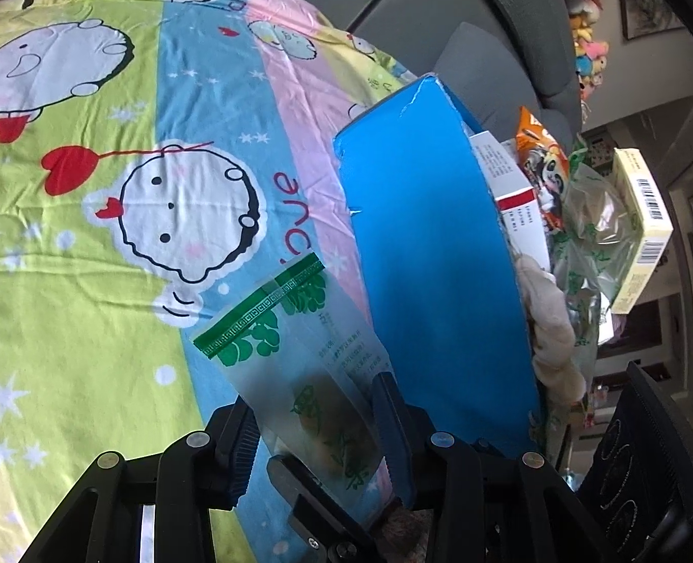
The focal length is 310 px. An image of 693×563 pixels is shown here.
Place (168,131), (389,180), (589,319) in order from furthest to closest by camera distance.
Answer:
(389,180) → (168,131) → (589,319)

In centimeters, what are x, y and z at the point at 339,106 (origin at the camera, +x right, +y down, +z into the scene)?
(-0.4, -21.7, 34.8)

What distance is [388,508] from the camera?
8.85 inches

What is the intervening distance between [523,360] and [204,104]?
31.0cm

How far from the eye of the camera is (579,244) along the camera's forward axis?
173mm

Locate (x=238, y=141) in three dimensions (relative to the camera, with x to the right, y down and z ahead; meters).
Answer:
(-0.086, -0.116, 0.229)

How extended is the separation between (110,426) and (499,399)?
238mm

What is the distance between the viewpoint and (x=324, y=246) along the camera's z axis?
257 millimetres

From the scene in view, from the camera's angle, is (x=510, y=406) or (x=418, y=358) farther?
(x=418, y=358)

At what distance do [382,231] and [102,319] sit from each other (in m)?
0.215

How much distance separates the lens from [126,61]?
177mm

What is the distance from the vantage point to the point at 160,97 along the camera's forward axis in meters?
0.191

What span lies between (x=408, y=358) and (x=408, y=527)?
149mm

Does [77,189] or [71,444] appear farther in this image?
[77,189]

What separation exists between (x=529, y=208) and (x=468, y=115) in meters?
0.172

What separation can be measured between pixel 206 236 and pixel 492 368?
208 millimetres

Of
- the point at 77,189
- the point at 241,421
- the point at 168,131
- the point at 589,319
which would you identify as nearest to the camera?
the point at 241,421

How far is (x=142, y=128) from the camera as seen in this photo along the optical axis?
0.176 metres

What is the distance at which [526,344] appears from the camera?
174 millimetres

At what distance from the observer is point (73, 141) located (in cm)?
13.7

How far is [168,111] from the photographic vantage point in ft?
0.634

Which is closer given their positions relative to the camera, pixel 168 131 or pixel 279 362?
pixel 279 362

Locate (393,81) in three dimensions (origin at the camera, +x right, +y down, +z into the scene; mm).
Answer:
(97, -386, 517)
